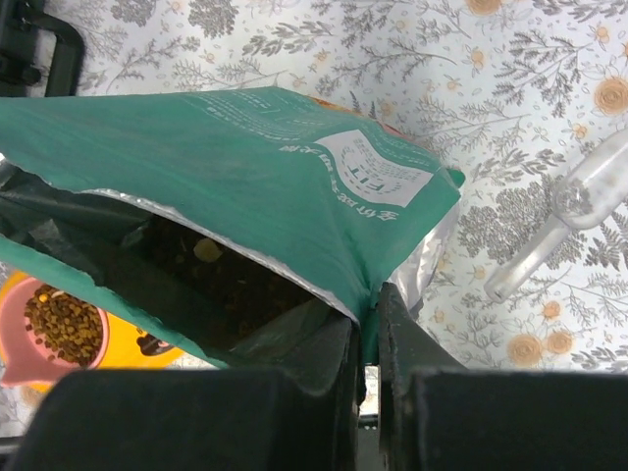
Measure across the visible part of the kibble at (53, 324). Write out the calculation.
True size ≈ 10.4 cm
Opposite edges: (25, 311), (101, 346)
Apparent size = √((101 - 25)² + (346 - 311)²) = 84 px
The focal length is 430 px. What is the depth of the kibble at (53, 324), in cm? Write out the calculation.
Distance from the camera = focal length × true size / apparent size = 430 × 10.4 / 84 = 53.2 cm
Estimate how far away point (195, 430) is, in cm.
3.1
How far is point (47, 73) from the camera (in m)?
0.504
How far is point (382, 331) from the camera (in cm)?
9.9
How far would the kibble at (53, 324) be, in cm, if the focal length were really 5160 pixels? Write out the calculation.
Distance from the camera = focal length × true size / apparent size = 5160 × 10.4 / 84 = 638.9 cm
